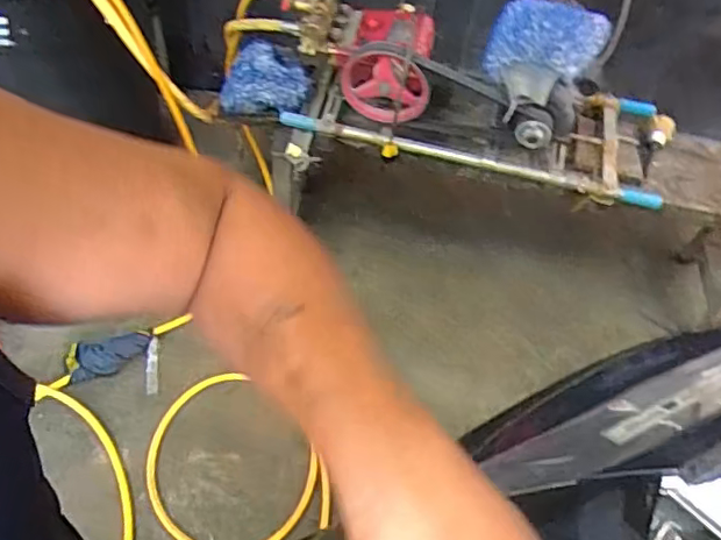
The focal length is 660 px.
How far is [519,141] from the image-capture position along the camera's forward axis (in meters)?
1.34

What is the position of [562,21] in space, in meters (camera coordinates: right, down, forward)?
(0.395, -0.486, 1.284)

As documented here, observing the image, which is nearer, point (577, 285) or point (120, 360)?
point (120, 360)

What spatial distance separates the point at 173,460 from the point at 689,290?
4.591ft

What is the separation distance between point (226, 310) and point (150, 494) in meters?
1.20

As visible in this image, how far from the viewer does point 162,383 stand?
60.92 inches

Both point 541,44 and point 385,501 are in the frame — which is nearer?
point 385,501

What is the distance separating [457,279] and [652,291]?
59.2 cm

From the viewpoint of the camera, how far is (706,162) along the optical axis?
1.53 m

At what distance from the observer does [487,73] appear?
51.99 inches

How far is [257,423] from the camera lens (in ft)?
4.95

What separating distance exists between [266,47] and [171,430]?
2.908 ft

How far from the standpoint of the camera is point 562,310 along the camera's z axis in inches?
68.26

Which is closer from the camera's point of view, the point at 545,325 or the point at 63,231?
the point at 63,231

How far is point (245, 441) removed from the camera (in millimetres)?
1478

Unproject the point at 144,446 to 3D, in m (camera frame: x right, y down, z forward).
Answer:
(-0.479, 0.392, 1.458)

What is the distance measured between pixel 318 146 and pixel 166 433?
28.76 inches

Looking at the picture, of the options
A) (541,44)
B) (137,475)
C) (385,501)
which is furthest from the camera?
(137,475)

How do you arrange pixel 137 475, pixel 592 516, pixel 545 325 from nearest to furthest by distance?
pixel 592 516 → pixel 137 475 → pixel 545 325

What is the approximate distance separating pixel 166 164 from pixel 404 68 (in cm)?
101.1

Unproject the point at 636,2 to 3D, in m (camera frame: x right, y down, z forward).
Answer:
(0.746, -0.721, 1.770)

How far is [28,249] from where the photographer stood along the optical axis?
0.27 metres

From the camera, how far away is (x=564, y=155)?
57.13 inches
